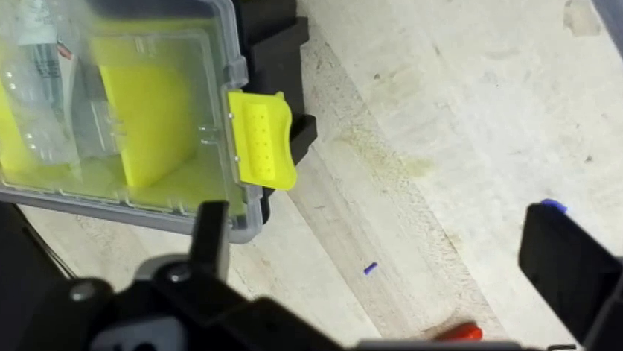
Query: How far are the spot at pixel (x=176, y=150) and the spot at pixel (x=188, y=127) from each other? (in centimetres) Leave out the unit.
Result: 3.6
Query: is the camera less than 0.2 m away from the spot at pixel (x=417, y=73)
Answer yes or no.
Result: no
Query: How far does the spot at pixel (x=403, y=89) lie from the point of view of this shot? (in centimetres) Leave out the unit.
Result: 34.9
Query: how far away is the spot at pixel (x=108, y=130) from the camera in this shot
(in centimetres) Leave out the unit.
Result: 31.7
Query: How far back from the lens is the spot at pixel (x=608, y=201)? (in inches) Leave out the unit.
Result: 13.4
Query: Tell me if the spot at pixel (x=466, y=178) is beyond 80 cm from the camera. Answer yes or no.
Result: no
